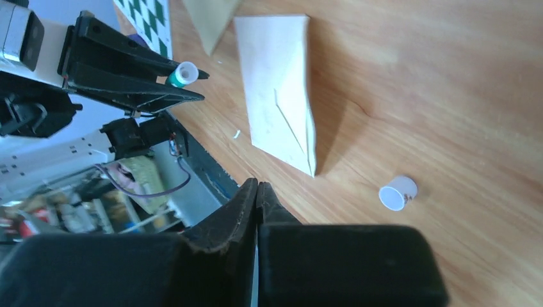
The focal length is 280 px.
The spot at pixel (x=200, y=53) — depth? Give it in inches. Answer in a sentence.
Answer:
It's about 15.9 inches away.
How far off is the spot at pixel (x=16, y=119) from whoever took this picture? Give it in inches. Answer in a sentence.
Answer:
It's roughly 13.8 inches from the lens.
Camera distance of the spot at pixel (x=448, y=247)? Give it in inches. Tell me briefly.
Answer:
8.1 inches, roughly.
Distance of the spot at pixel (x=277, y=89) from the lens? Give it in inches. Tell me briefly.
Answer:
Close to 11.5 inches.
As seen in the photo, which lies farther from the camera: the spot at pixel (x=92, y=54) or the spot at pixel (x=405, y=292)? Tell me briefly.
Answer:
Farther: the spot at pixel (x=92, y=54)
